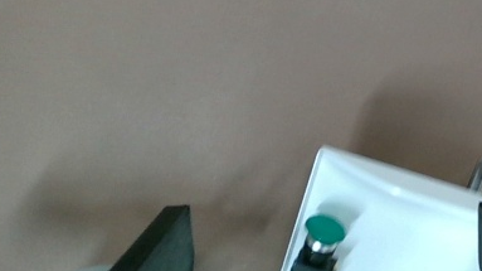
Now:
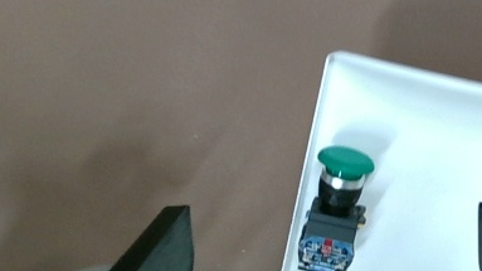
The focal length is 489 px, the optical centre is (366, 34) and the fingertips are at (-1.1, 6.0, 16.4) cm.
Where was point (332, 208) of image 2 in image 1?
[312, 263]
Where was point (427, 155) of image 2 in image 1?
[385, 224]
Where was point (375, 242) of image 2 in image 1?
out of view
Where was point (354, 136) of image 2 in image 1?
[334, 207]
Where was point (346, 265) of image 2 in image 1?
out of view
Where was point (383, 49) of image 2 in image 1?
[364, 127]
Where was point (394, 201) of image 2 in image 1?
[358, 256]
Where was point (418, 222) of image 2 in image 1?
[374, 269]
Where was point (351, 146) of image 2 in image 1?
[331, 215]
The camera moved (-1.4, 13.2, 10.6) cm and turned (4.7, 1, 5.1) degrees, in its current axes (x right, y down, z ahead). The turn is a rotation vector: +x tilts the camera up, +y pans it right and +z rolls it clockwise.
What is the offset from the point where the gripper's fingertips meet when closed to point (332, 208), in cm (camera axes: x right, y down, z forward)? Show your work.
Match in image 1: (312, 263)
Lens distortion: small
Corrected for the turn = (312, 263) rotated by (-4.7, -1, -5.1) degrees = (324, 319)
Shift in y = 319 - 208 = 111 px
Pixels from centre = 319 - 34 = 285 px
Depth = (focal length · move down - pixels from centre · move ahead) / shift = (489 · 13.2 - 285 · 10.6) / 111 = (6454.8 - 3021) / 111 = 3433.8 / 111 = 30.9 cm
Right of the camera = (x - centre x) · depth / focal length = (332 - 366) · 30.9 / 489 = -2.1 cm
Down from the camera = (y - centre y) · depth / focal length = (208 - 34) · 30.9 / 489 = 11.0 cm
From the fingertips = (right, down, depth) - fingertips = (-2.1, 11.0, 30.9) - (-1.1, 6.0, 16.4) = (-1.0, 5.0, 14.5) cm
Would closing now pinch that exact spot? no
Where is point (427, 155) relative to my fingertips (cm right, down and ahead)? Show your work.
Match in image 1: (385, 224)
Lens distortion: small
Corrected for the turn = (385, 224) rotated by (-4.7, -1, -5.1) degrees = (396, 269)
Shift in y = 269 - 155 = 114 px
Pixels from centre = 269 - 34 = 235 px
Depth = (focal length · move down - pixels from centre · move ahead) / shift = (489 · 13.2 - 235 · 10.6) / 114 = (6454.8 - 2491) / 114 = 3963.8 / 114 = 34.8 cm
Right of the camera = (x - centre x) · depth / focal length = (427 - 366) · 34.8 / 489 = 4.3 cm
Down from the camera = (y - centre y) · depth / focal length = (155 - 34) · 34.8 / 489 = 8.6 cm
From the fingertips = (right, down, depth) - fingertips = (4.3, 8.6, 34.8) - (-1.1, 6.0, 16.4) = (5.4, 2.6, 18.4) cm
Would closing now pinch that exact spot? no
